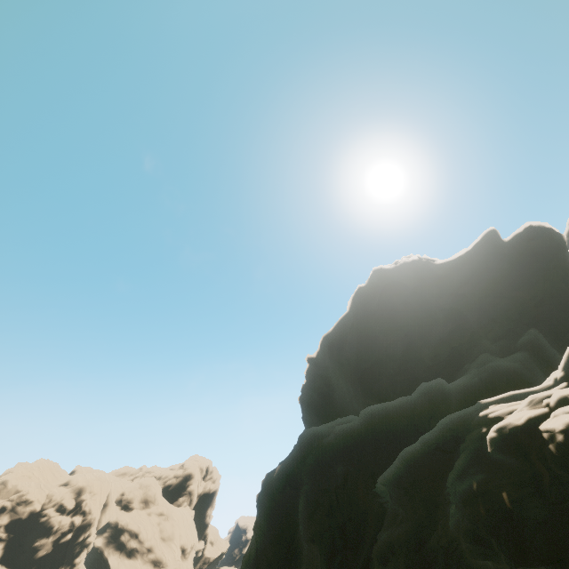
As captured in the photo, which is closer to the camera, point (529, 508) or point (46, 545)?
point (529, 508)

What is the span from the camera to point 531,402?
12477 millimetres

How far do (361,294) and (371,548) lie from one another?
31240 mm

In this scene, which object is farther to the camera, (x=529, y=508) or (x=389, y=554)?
(x=389, y=554)

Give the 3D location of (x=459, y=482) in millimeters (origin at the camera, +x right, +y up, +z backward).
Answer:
(7556, -8556, -12305)

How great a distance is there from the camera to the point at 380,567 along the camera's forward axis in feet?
52.6

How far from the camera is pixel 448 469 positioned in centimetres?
1488

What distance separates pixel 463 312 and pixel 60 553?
297 feet

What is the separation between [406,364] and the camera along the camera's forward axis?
36688 millimetres

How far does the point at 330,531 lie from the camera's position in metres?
19.2

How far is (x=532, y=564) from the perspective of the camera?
920 centimetres

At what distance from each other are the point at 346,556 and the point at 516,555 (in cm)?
1309

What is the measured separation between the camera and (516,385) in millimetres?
24078

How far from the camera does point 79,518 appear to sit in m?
63.9

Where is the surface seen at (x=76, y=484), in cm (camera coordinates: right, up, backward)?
(-5258, -5056, -7206)

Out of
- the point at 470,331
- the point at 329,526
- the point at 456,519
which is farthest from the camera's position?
the point at 470,331

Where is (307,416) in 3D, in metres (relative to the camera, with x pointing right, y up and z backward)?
(4.32, -25.18, -54.25)

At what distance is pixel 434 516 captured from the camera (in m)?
14.5

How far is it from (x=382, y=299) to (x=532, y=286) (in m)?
18.2

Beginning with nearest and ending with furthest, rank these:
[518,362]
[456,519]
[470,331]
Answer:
[456,519]
[518,362]
[470,331]

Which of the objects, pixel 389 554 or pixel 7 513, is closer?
pixel 389 554

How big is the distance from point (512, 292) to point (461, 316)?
282 inches

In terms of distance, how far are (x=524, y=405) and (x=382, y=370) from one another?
85.7ft
